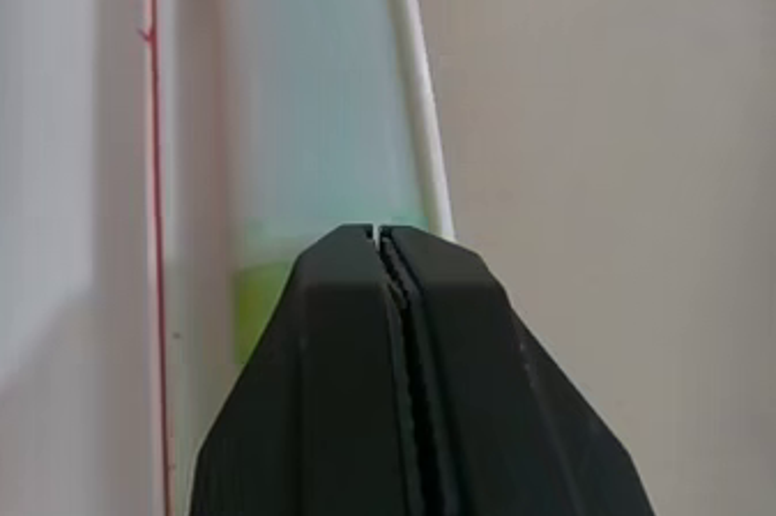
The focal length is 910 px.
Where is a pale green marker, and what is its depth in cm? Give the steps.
Pixel: (321, 134)
Edge pixels: (226, 86), (401, 78)
Span in the image = √((401 - 226)² + (86 - 78)²) = 175 px
True span ≈ 2.4 cm
Depth = focal length × true span / span in the image = 910 × 2.4 / 175 = 12.5 cm
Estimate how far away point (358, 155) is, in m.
0.117
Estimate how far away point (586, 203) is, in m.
0.132
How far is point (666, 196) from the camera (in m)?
0.134
